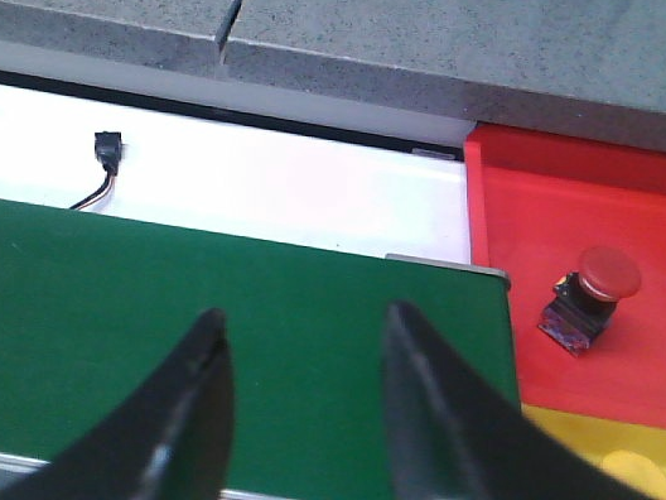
(1) Estimate how far the red button sits to the left or right of the gripper tips. (in millimeters) Answer in JSON. Positive means left.
Solution: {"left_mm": -185}
(2) gripper to the green conveyor belt: go left or go right? Answer in JSON.
Solution: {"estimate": "left"}
